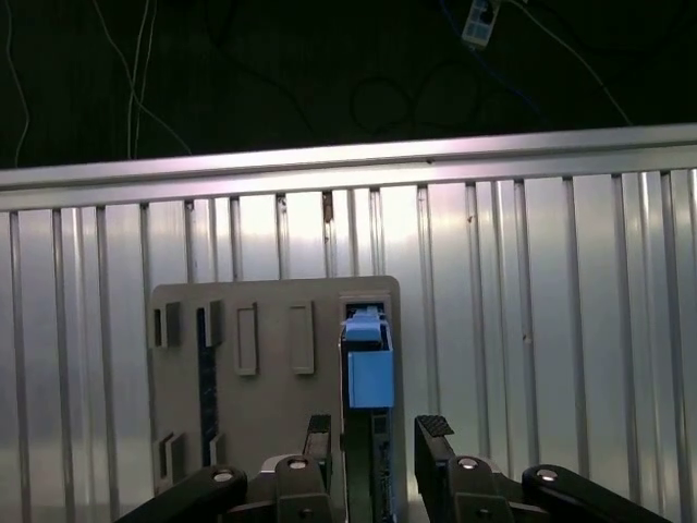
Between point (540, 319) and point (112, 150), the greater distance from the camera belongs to point (112, 150).
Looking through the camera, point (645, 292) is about 35.0 centimetres away.
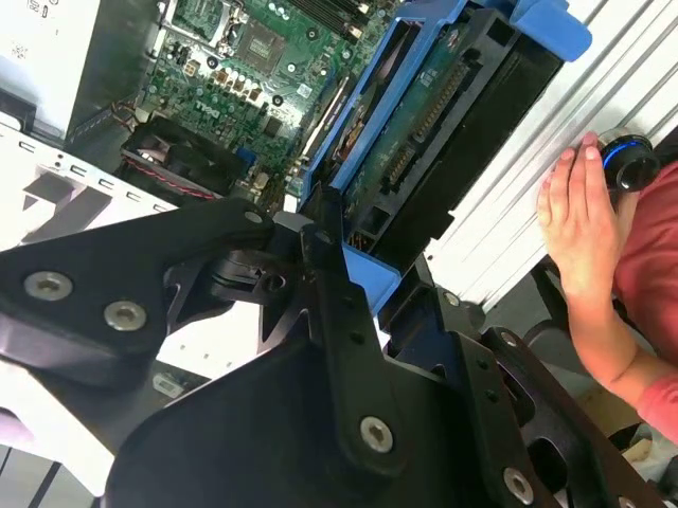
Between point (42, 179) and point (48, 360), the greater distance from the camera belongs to point (42, 179).
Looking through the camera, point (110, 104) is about 38.0 centimetres away.
